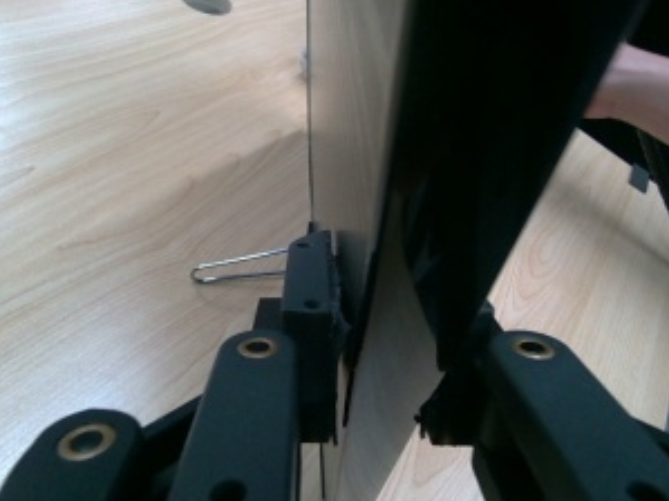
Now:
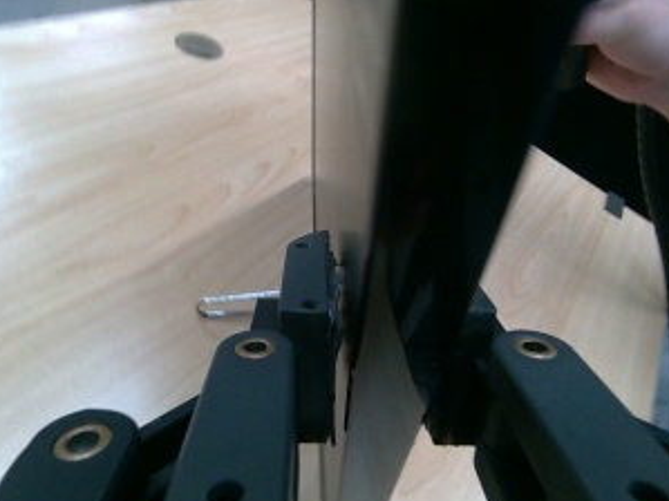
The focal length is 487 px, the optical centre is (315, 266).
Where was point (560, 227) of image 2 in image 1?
[584, 201]
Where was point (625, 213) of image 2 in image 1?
[649, 187]
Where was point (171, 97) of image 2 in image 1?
[176, 56]
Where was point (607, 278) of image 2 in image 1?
[630, 256]
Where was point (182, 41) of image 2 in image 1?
out of view
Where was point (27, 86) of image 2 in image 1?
[22, 43]
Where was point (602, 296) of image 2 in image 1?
[625, 276]
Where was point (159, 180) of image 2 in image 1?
[165, 148]
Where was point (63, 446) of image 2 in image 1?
on the gripper
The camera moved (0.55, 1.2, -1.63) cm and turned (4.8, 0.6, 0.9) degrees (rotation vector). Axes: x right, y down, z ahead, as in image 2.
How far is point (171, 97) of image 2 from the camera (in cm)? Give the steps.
In image 1: (176, 56)
Lens distortion: small
With the camera's turn undone = (176, 56) rotated by (-4.8, -0.6, -0.9) degrees = (172, 104)
Parallax in y = 104 - 97 = 7 px, too small to triangulate
Depth by eye: about 42.0 cm
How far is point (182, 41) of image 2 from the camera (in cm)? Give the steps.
In image 1: out of view, so can't triangulate
Depth by eye: about 48.5 cm
